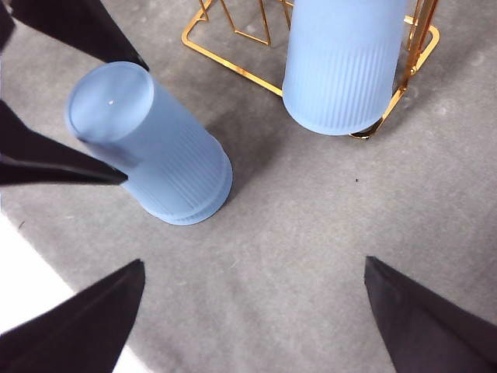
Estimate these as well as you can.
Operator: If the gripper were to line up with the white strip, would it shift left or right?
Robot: Should be left.
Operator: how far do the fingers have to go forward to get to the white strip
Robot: 154 millimetres along the approach axis.
